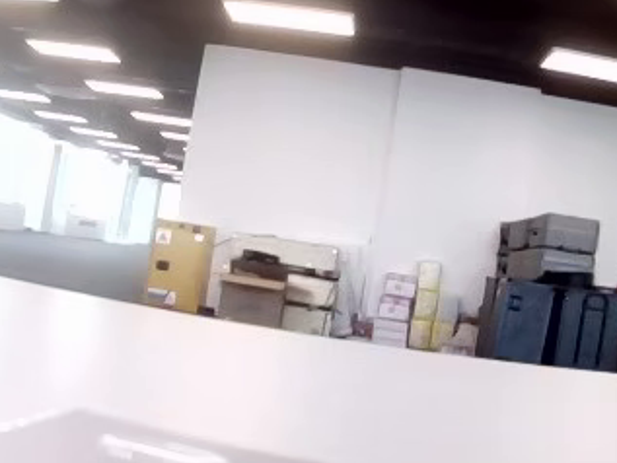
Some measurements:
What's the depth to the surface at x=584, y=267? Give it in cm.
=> 527.9 centimeters
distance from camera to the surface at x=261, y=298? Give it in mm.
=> 6059 millimeters
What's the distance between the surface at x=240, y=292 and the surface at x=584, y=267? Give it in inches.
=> 99.1 inches
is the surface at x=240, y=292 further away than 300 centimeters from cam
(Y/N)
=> Y
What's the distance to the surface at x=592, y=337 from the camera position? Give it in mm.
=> 4795 millimeters
